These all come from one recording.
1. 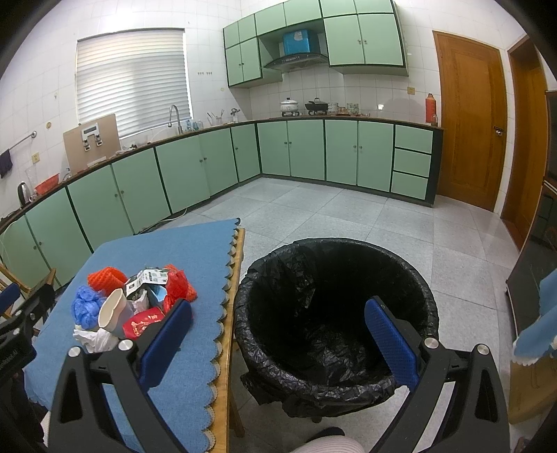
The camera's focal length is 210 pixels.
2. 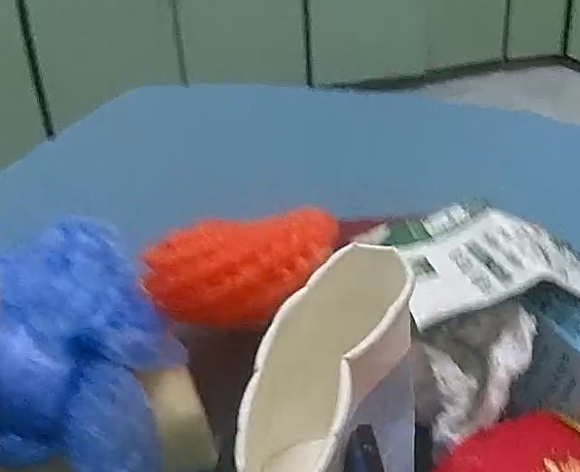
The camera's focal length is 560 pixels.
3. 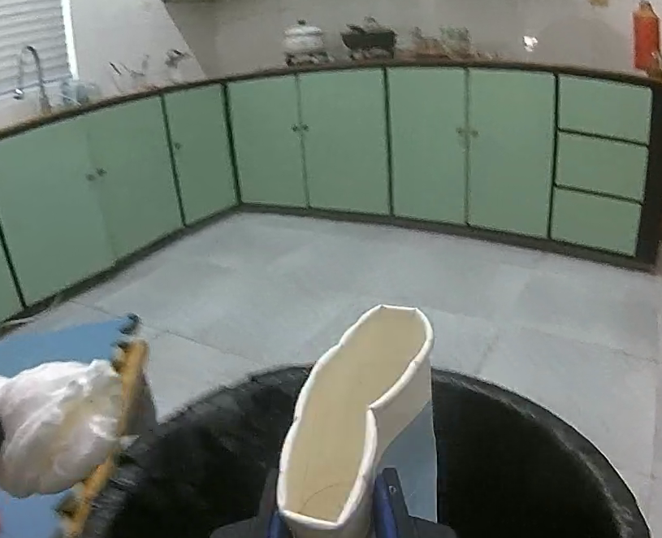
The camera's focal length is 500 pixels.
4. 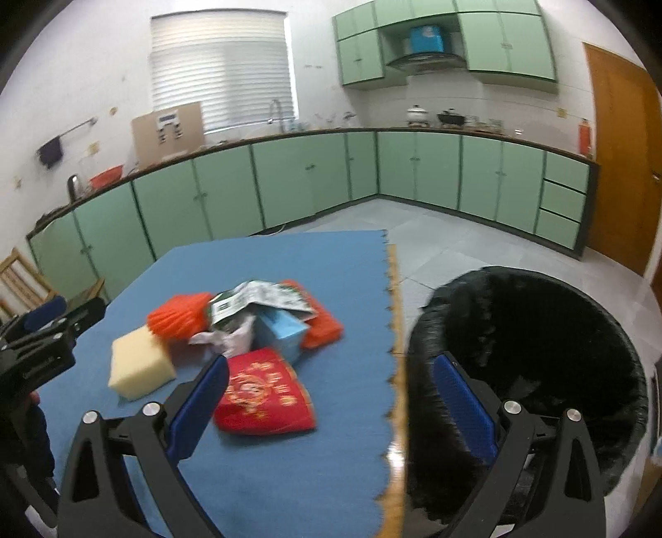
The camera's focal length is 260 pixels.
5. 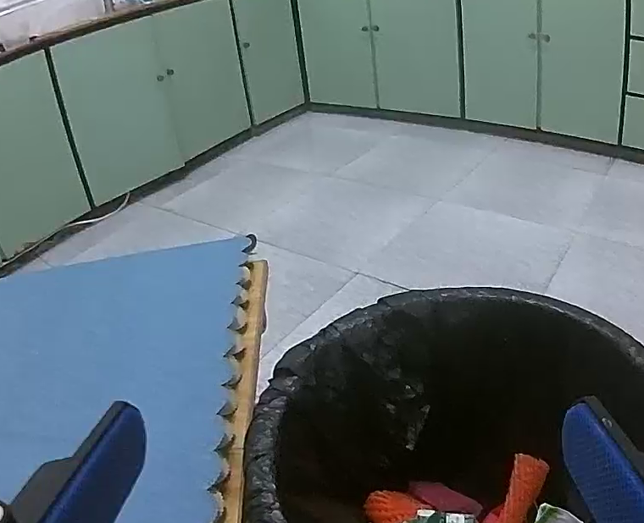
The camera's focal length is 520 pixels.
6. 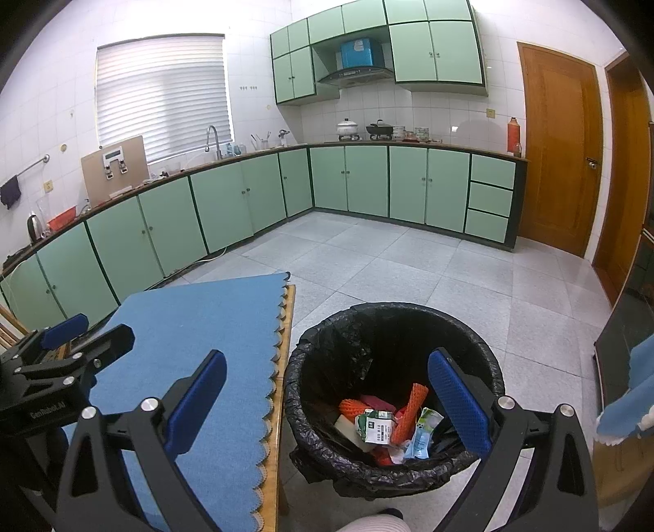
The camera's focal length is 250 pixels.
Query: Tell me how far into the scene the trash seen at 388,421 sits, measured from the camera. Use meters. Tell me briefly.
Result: Close to 0.43 metres.
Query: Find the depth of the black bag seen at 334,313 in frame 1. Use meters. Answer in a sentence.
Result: That's 0.49 metres.
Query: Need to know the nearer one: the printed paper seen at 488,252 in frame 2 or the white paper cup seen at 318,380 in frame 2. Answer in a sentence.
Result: The white paper cup is nearer the lens.
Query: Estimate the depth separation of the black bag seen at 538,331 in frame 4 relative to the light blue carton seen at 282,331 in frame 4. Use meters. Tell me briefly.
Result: Just about 0.07 metres.
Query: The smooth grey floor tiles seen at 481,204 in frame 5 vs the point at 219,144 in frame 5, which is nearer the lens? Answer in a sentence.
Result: I'd say the smooth grey floor tiles seen at 481,204 in frame 5.
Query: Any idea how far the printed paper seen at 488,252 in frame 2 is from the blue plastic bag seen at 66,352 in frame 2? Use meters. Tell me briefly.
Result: About 0.15 metres.
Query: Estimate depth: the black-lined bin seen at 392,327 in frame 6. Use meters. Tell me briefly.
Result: Depth: 0.48 metres.
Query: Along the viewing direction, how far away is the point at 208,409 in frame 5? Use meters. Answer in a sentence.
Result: It's 0.42 metres away.
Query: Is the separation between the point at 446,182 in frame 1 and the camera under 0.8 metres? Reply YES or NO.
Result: NO
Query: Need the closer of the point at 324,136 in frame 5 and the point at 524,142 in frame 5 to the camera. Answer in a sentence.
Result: The nearer one is the point at 524,142 in frame 5.
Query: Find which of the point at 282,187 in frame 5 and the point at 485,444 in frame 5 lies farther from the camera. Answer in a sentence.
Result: The point at 282,187 in frame 5 is the farther one.
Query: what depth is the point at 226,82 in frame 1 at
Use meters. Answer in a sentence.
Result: The depth is 2.41 metres.
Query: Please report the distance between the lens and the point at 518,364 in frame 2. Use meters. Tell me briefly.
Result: Depth: 0.17 metres.
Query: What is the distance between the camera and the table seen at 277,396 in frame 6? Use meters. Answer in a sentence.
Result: Its depth is about 0.35 metres.
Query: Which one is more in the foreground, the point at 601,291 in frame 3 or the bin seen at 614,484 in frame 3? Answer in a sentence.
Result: Pretty sure it's the bin seen at 614,484 in frame 3.
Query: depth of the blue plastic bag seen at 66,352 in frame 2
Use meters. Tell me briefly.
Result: Roughly 0.14 metres.
